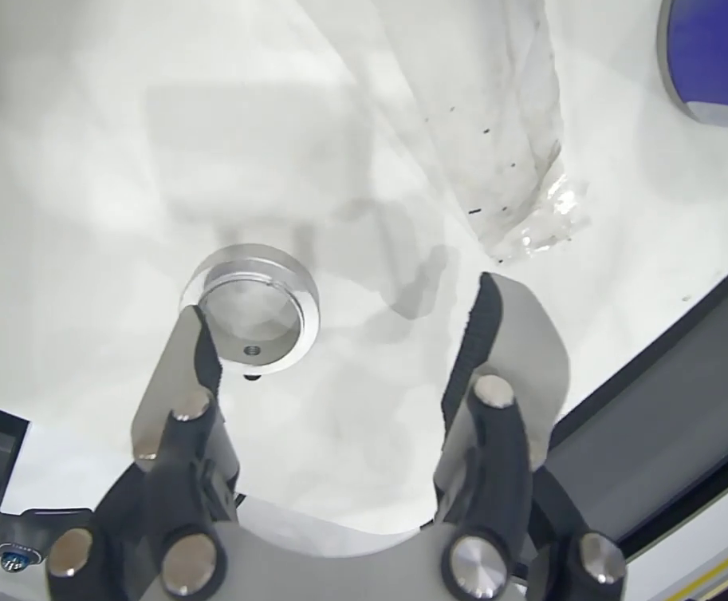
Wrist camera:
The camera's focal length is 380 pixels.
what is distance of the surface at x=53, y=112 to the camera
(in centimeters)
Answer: Approximately 10.5 centimeters.
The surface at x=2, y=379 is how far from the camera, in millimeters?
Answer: The surface at x=2, y=379 sits about 148 millimeters away.
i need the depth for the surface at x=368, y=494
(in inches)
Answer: I'd say 8.3 inches.
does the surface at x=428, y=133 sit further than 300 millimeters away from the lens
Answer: No
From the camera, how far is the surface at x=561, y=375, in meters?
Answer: Estimated at 0.087 meters.
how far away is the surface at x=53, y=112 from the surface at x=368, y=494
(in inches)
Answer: About 8.5 inches.
